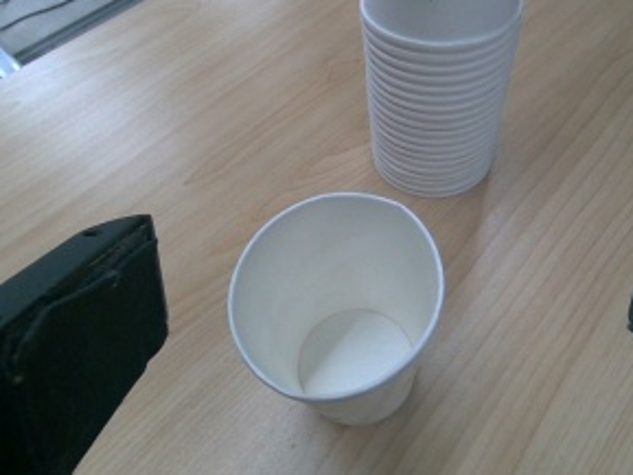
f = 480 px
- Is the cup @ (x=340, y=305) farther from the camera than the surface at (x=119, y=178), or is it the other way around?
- The surface at (x=119, y=178).
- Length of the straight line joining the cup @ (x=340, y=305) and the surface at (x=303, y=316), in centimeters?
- 2.2 centimeters.
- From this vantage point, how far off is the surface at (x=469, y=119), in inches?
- 8.7 inches.
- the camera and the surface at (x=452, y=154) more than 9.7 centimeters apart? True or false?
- True.
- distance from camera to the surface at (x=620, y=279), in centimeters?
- 22.0 centimeters.
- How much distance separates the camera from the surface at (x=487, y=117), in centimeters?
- 22.5 centimeters.
